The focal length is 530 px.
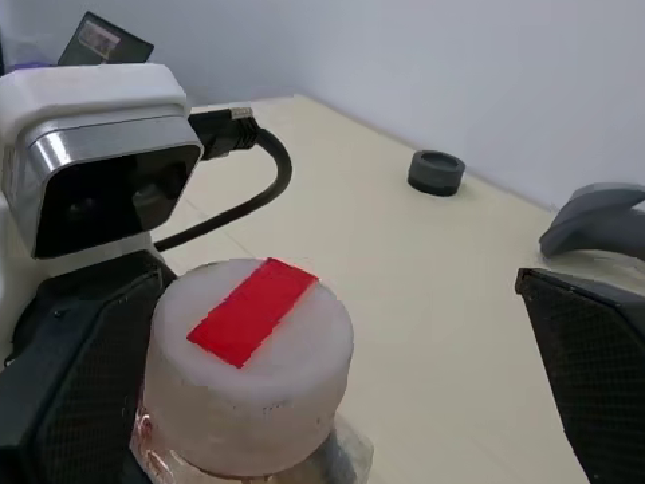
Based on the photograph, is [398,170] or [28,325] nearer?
[28,325]

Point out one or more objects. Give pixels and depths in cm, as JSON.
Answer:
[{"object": "cap", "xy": [255, 350], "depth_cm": 9.5}]

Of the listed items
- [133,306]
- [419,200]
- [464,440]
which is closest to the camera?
[133,306]

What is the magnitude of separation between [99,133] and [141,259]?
0.063 meters

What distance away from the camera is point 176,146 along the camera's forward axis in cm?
12.5

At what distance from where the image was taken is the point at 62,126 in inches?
4.41

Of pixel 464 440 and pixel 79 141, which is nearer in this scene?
pixel 79 141

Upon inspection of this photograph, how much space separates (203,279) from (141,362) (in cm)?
3.0

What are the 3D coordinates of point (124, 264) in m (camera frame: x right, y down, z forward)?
(-0.062, 0.007, 0.162)

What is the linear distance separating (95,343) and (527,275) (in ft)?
0.256

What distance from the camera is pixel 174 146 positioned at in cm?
12.4

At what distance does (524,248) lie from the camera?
0.544m

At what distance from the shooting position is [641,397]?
72mm

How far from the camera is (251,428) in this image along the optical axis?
0.091 meters

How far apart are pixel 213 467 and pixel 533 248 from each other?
0.508 metres

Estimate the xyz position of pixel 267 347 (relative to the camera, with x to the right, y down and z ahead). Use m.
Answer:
(-0.010, 0.019, 0.096)

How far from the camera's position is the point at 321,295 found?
0.368 feet

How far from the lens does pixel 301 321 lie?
104mm
